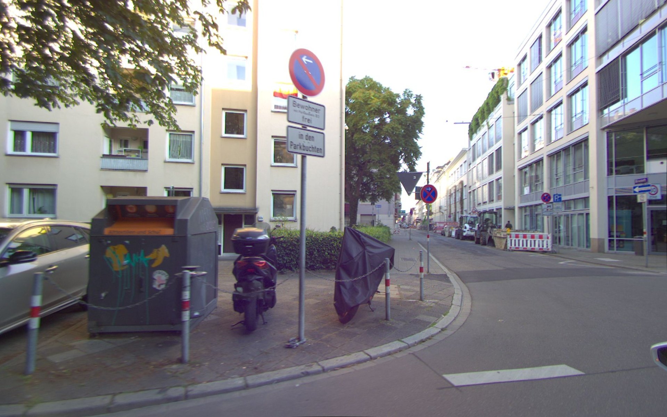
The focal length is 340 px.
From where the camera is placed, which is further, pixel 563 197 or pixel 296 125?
pixel 563 197

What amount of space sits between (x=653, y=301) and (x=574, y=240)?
17.2 m

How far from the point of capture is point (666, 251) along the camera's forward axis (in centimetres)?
1689

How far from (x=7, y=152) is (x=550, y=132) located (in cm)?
3153

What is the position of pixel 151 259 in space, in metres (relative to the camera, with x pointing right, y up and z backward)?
(-2.33, -0.59, -4.32)

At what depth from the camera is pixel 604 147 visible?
18.8 m

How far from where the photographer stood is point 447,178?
250 feet

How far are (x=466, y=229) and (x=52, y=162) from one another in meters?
31.7

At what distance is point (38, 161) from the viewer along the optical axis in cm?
1574

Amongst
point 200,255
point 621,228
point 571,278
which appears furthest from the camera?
point 621,228

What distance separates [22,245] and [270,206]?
13.2 meters

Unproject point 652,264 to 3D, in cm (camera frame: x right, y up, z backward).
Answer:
(1183, -194, -1280)

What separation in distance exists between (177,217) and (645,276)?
12.1 meters

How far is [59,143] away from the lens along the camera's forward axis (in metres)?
15.9

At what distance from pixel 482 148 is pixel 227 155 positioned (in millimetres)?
36820

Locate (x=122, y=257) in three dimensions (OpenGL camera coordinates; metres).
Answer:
(-2.70, -0.56, -4.33)

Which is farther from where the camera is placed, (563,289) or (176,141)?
(176,141)

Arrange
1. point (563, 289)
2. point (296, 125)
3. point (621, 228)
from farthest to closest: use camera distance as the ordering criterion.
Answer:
point (621, 228), point (563, 289), point (296, 125)

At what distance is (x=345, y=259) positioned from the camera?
5.21 m

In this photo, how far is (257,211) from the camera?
1771cm

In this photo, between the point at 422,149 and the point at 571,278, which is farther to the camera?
the point at 422,149

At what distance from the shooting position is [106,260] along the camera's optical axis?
14.0ft

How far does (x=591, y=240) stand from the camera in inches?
756
